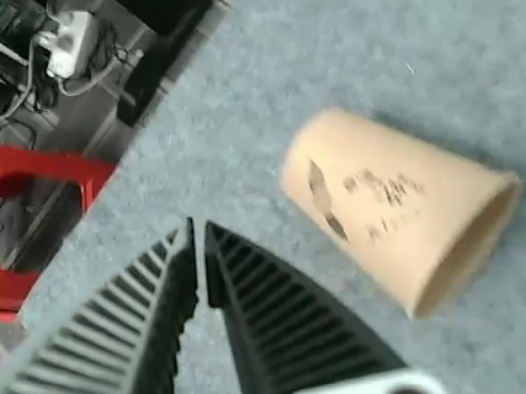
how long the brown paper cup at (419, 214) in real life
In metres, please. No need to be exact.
0.10 m

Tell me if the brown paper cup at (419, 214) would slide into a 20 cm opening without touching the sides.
yes

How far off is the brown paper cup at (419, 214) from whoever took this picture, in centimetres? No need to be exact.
22 cm

